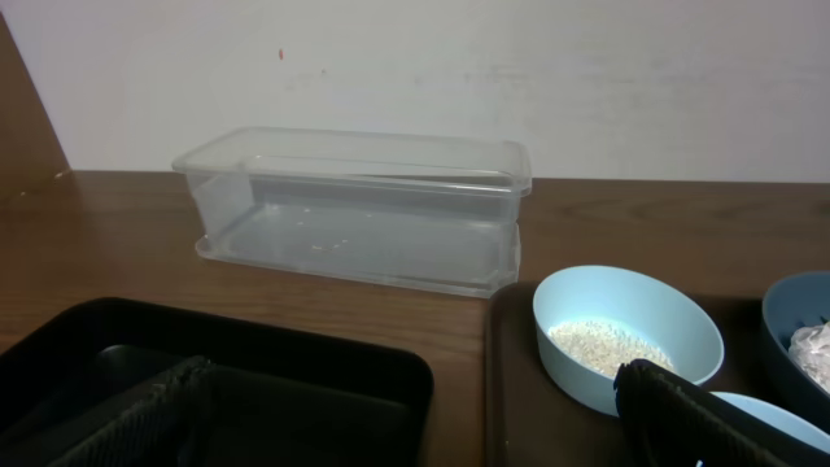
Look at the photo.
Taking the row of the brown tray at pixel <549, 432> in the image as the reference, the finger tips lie above it.
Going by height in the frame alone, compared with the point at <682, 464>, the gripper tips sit higher.
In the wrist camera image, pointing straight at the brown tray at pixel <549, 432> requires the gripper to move down.
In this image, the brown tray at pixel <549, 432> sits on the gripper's right.
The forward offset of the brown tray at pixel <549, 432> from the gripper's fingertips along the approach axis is 11.0 centimeters.
